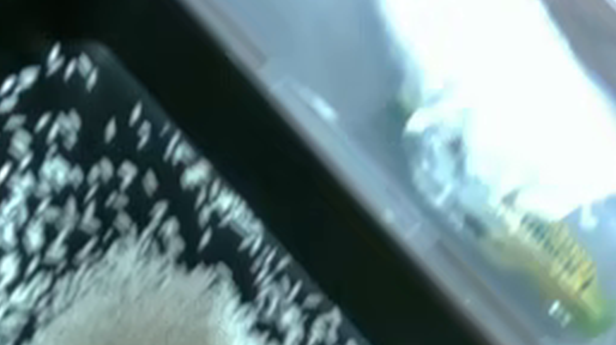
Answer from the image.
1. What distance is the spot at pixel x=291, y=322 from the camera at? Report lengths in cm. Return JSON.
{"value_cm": 29.2}
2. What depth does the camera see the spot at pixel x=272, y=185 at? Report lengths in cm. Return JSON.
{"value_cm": 29.8}
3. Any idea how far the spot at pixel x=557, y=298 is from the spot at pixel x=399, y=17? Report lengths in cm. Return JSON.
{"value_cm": 14.2}
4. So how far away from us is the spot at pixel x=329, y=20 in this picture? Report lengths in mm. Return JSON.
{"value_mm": 368}
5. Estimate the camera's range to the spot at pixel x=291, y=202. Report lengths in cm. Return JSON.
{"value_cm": 29.7}
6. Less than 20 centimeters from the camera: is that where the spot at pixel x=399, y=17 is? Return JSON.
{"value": false}
